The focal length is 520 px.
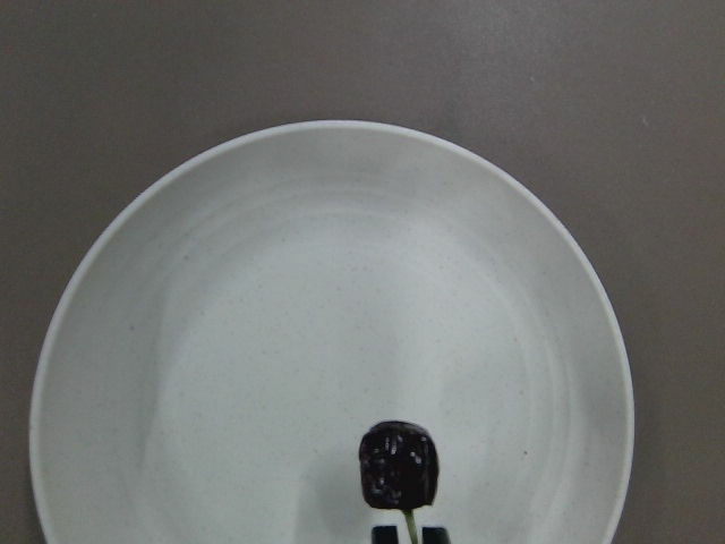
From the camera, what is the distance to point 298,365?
7.78 inches

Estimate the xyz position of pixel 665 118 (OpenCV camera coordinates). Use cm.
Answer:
(13.2, -6.7, 22.9)

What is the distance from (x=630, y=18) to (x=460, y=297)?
0.489 feet

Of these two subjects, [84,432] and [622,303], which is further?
[622,303]

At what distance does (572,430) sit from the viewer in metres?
0.20

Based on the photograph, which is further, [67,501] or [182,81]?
[182,81]

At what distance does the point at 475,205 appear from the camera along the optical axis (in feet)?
0.65

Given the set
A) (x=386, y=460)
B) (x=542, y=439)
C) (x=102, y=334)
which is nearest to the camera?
(x=386, y=460)

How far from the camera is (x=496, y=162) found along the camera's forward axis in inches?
8.60

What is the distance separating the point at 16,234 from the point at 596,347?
219 mm

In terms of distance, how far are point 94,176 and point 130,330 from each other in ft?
0.21

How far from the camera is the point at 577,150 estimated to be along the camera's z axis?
223 millimetres

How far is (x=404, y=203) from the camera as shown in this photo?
8.00 inches

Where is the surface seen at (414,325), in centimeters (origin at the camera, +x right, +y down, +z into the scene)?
(1.9, 2.2, 20.4)

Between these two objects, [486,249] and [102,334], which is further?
[486,249]

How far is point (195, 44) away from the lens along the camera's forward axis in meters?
0.21

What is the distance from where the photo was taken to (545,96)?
22.4 centimetres

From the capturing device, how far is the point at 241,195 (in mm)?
190

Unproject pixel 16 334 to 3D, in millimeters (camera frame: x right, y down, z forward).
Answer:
(-127, 24, 192)

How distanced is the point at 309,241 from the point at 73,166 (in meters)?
0.10

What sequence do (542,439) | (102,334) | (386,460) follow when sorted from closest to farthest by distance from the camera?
(386,460)
(102,334)
(542,439)

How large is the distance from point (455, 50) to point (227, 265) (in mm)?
131

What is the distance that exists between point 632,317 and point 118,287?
20.0 cm
